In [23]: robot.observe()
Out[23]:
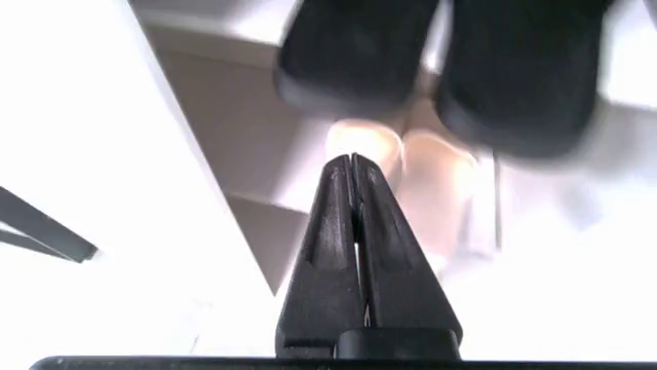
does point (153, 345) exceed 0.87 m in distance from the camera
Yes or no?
no
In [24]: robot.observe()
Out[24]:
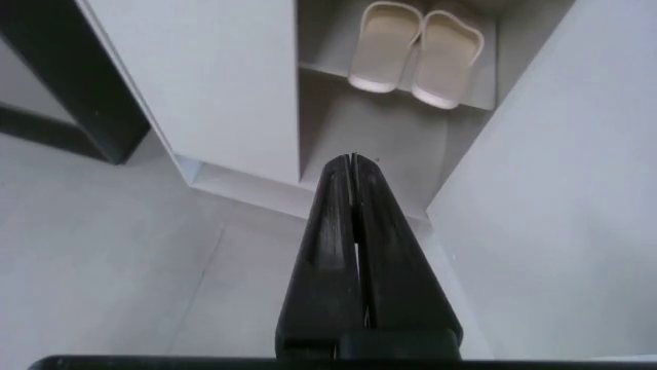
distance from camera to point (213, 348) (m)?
0.663
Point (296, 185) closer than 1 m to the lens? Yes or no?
yes
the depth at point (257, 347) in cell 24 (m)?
0.667
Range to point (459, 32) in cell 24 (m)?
0.531
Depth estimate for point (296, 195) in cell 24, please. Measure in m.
0.807
